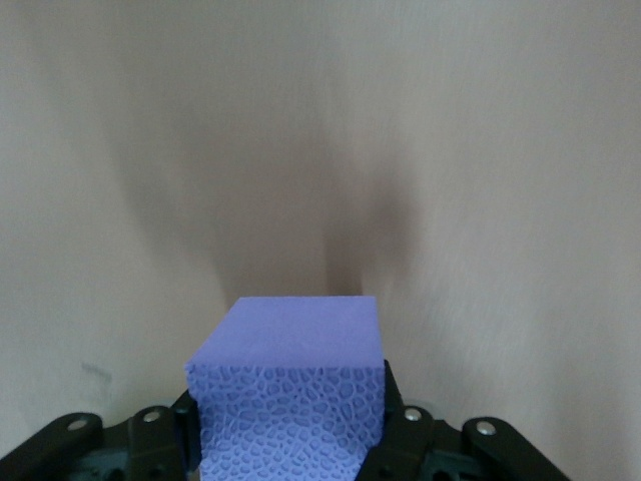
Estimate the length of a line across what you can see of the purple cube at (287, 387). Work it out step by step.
True span ≈ 5.9 cm
Endpoints: (189, 389), (384, 387)
Span in pixels = sqrt((384 - 189)^2 + (389 - 387)^2) = 195 px
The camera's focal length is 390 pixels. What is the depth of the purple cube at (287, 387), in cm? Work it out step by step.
Depth = focal length * true span / span in pixels = 390 * 5.9 / 195 = 11.8 cm
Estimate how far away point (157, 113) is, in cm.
19.1
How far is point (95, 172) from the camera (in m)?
0.203
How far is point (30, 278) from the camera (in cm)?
22.5
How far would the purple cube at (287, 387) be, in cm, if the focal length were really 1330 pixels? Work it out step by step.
Depth = focal length * true span / span in pixels = 1330 * 5.9 / 195 = 40.2 cm
